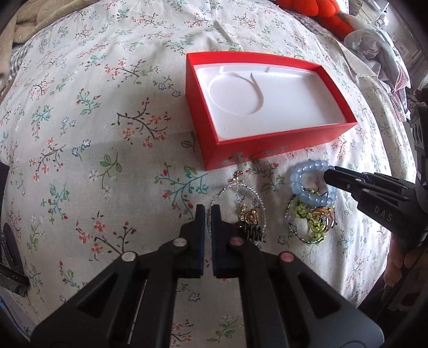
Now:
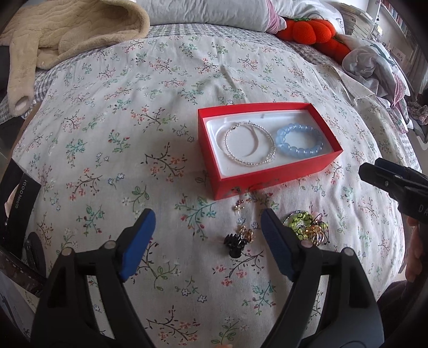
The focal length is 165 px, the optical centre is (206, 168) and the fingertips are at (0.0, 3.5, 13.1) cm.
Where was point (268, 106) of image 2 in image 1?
[274, 59]
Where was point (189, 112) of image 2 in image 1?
[175, 63]
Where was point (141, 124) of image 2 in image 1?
[116, 79]
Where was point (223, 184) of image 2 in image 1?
[220, 149]
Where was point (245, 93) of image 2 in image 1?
[243, 47]
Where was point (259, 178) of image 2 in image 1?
[263, 144]
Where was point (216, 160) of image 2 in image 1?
[210, 117]
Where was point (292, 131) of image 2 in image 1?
[300, 93]
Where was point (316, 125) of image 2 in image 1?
[327, 90]
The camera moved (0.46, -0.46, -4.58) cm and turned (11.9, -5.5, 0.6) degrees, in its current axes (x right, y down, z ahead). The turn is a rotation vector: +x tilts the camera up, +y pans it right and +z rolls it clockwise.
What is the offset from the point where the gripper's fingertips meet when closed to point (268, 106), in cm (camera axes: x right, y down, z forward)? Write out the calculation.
Match in image 1: (274, 59)
Lens distortion: too large to triangulate
Depth ≈ 19.7 cm
Right of the camera ≈ 8.2 cm
Down from the camera ≈ -8.3 cm
From the fingertips = (right, down, depth) - fingertips = (8.2, -8.3, 19.7) - (0.0, 3.5, 13.1) = (8.2, -11.8, 6.6) cm
Between the fingers? no
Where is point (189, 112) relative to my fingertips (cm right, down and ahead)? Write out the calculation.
Match in image 1: (175, 63)
Lens distortion: too large to triangulate
Depth ≈ 24.2 cm
Right of the camera ≈ -2.7 cm
Down from the camera ≈ -8.6 cm
From the fingertips = (right, down, depth) - fingertips = (-2.7, -8.6, 24.2) - (0.0, 3.5, 13.1) = (-2.7, -12.1, 11.1) cm
Between the fingers? no
